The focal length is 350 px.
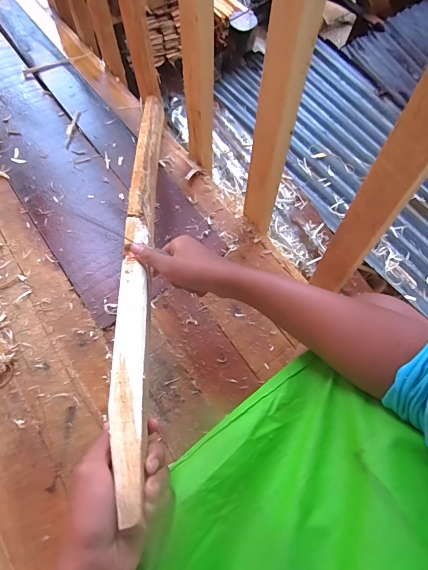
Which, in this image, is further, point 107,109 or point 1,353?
point 107,109

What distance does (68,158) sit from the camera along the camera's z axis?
2.543 ft

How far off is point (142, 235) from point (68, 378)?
0.893 feet

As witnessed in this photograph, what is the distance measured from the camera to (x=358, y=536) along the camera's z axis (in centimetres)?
30.9

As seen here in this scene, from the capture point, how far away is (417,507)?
1.015 feet

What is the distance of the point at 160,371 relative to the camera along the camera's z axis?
0.575 meters

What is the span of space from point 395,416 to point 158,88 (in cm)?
78.7

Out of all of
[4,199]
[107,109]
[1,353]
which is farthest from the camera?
[107,109]

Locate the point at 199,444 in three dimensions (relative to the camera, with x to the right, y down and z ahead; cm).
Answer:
(-1.5, 16.2, 35.9)

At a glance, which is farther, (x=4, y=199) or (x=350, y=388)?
(x=4, y=199)

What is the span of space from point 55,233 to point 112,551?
0.567 meters

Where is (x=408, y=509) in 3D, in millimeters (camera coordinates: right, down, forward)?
(170, 196, 308)

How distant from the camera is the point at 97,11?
0.810 meters

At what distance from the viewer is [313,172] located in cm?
140.9

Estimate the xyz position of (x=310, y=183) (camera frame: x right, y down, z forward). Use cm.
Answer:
(38.0, -39.9, 138.8)

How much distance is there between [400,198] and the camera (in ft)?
1.283

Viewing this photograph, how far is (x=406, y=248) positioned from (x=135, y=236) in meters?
1.203

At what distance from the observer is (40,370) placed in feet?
1.893

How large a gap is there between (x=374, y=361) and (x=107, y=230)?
0.529 meters

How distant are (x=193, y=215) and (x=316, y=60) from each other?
1.414 meters

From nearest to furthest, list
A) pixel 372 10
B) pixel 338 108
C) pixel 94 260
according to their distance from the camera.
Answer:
pixel 94 260 → pixel 338 108 → pixel 372 10

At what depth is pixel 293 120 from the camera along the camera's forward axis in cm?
49.5

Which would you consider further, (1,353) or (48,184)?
(48,184)
